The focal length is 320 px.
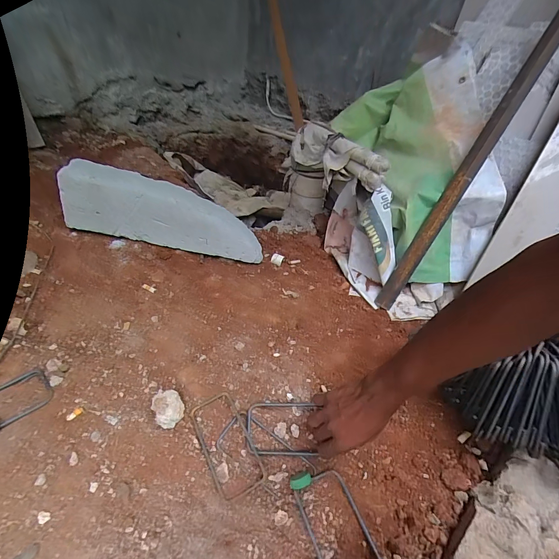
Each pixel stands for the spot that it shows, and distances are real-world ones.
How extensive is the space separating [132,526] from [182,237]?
1.866 feet

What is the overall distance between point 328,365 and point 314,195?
0.595 metres

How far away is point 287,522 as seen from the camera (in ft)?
1.357

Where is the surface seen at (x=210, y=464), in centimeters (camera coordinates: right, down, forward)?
(-10.1, 27.1, 46.4)

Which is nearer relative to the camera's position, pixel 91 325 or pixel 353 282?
pixel 91 325

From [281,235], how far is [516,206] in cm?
56.7

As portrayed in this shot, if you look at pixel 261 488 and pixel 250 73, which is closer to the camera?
pixel 261 488

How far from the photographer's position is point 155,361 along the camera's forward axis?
586 mm

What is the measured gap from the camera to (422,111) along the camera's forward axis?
0.855 meters

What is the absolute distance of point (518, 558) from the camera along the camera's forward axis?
381 mm

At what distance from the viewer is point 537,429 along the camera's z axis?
0.451 m

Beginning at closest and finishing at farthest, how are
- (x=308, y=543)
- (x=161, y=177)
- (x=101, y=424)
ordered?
(x=308, y=543) → (x=101, y=424) → (x=161, y=177)

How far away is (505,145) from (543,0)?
39.2cm

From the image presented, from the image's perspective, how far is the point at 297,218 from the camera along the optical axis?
3.345 feet

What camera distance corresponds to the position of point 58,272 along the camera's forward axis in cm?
73.7

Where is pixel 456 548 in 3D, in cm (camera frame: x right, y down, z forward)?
(21.6, 32.7, 38.6)

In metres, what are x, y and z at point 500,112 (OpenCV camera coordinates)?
(0.453, -0.343, 0.649)

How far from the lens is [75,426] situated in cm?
48.9

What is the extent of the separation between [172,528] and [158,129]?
1.765m

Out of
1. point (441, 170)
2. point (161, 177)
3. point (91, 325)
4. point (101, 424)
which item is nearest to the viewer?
point (101, 424)

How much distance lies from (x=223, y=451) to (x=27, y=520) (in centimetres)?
25.5

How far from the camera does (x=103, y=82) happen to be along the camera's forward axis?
1.456 metres
